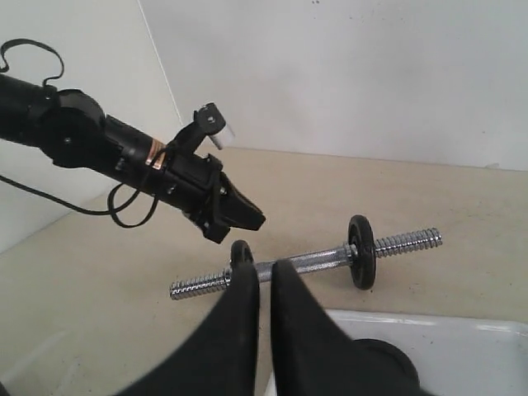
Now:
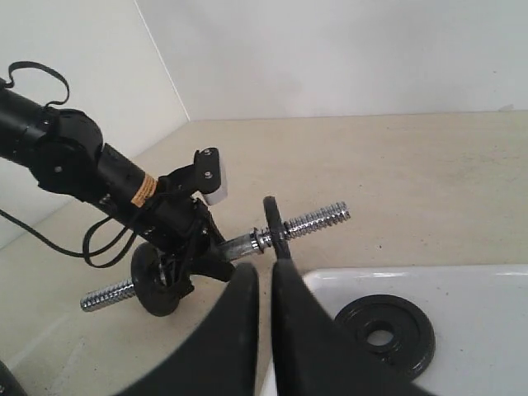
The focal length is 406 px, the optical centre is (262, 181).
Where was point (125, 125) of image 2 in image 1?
hidden
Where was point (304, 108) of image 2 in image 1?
[302, 145]
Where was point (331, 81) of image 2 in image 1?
[331, 123]
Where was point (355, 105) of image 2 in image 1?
[352, 147]
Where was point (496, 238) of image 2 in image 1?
[478, 293]
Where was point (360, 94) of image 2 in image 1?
[357, 138]
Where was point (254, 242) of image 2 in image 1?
hidden
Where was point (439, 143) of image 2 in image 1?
[429, 194]
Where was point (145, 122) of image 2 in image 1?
hidden
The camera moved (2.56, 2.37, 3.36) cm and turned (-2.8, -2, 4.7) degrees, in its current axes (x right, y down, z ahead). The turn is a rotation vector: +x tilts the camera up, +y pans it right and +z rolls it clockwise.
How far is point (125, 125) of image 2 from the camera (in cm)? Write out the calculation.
Same point in image 1: hidden, so can't triangulate
Depth ~ 107.9 cm
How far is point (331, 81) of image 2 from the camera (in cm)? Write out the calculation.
Same point in image 1: (331, 123)
Lens distortion: small
Without the rotation = (331, 123) rotated by (2.8, 2, -4.7) degrees = (340, 96)
Shift in y = 96 - 81 = 15 px
Pixels from centre = 96 - 181 = -85 px
Depth = (focal length * move down - pixels from centre * move ahead) / shift = (406 * 2.37 - (-85) * 3.36) / 15 = (962.22 - (-285.6)) / 15 = 1247.82 / 15 = 83.2 cm
